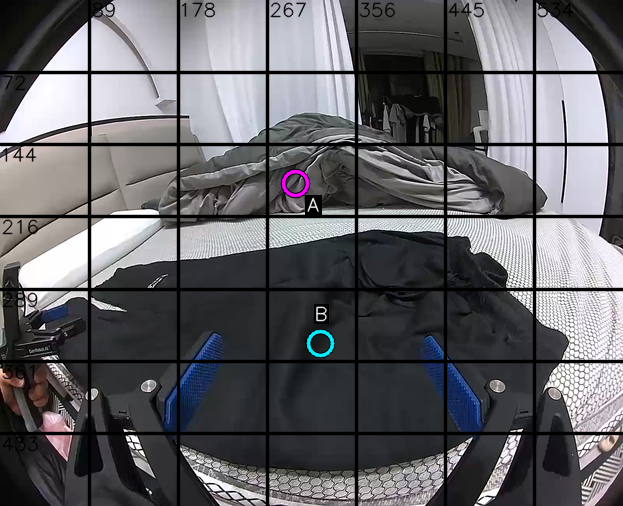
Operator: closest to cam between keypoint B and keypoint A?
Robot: Keypoint B.
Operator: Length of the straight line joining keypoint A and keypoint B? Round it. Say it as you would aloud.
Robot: Seventy centimetres.
